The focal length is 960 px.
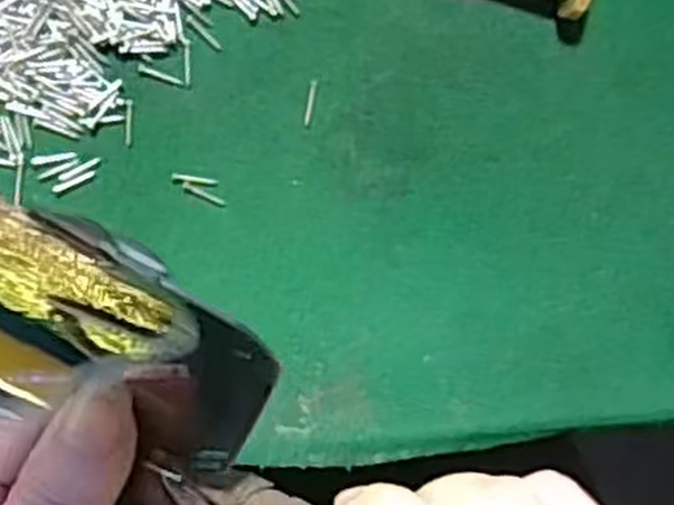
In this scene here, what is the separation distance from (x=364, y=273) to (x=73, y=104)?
91mm

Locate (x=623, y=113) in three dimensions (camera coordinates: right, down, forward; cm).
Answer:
(8.0, -3.9, 27.6)

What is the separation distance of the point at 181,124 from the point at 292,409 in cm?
8.3

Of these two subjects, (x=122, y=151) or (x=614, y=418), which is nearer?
(x=122, y=151)

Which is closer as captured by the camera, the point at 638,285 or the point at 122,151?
the point at 122,151

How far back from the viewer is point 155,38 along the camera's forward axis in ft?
0.82

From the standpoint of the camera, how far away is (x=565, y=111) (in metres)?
0.27

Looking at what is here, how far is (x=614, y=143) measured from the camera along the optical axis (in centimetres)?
27.7

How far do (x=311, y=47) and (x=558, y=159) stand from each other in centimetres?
7.6

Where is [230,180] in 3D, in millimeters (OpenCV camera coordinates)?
(-29, -20, 258)

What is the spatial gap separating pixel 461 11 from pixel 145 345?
132 mm

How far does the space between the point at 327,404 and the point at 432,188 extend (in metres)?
0.07

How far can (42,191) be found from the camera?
25.0 cm

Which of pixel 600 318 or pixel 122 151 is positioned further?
pixel 600 318

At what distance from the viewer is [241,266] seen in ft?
0.86

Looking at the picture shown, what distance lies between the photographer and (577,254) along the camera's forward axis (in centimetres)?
27.7

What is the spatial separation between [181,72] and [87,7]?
0.03 metres

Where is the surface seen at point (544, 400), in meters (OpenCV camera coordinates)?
(0.058, 0.041, 0.278)

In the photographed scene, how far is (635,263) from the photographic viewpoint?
0.28m

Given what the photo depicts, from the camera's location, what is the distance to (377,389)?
26.8 centimetres

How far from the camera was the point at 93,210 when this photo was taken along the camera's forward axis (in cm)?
25.3
